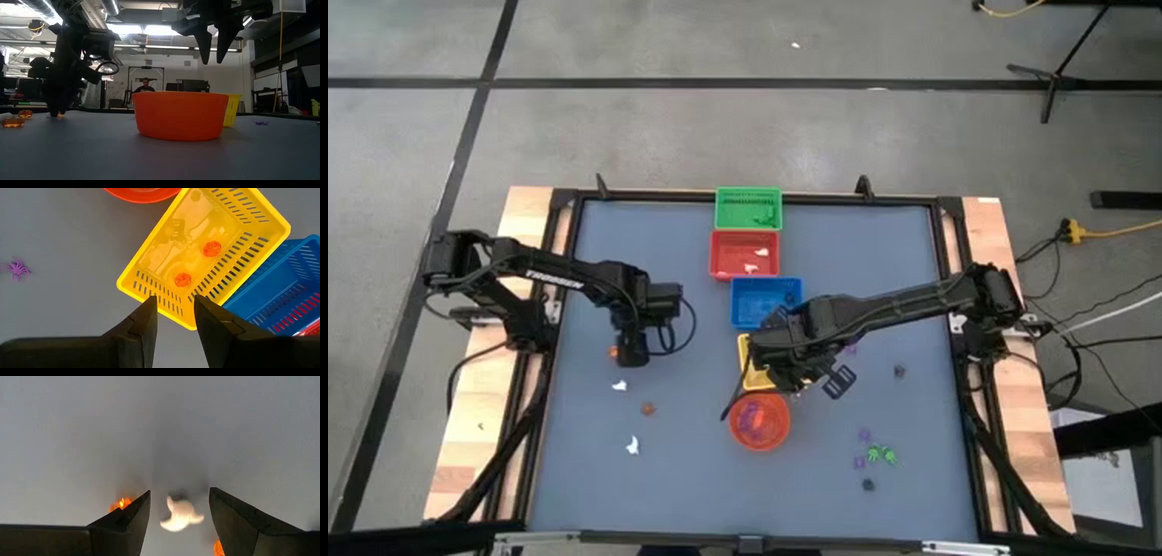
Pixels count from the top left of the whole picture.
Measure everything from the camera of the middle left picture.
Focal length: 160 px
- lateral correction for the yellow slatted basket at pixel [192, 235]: 3.3 cm to the right
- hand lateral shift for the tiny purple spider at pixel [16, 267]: 19.1 cm to the left
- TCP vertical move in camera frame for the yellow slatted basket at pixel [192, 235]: Up
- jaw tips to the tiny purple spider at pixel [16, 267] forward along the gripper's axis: 9.9 cm
